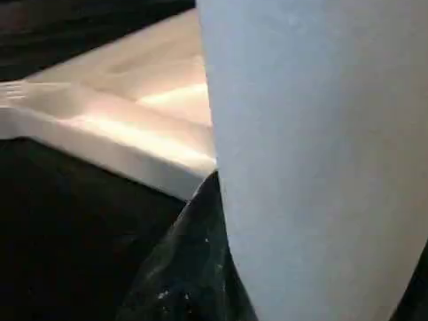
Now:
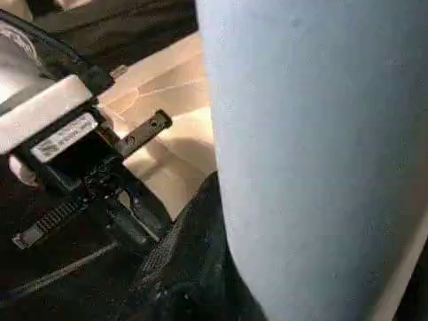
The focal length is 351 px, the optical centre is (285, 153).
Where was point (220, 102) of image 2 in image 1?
moved
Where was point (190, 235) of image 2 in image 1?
on the gripper
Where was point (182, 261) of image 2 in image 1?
on the gripper
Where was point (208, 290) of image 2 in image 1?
on the gripper
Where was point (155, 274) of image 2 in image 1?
on the gripper
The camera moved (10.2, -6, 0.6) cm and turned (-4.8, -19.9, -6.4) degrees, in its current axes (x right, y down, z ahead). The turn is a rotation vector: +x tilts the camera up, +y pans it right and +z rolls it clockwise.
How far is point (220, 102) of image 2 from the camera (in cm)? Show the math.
Match in image 1: it moved, so can't triangulate
Depth by eye ≈ 5.7 cm
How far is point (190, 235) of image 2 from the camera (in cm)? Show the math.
Match in image 1: it moves with the camera, so can't triangulate
Depth by eye ≈ 7.1 cm
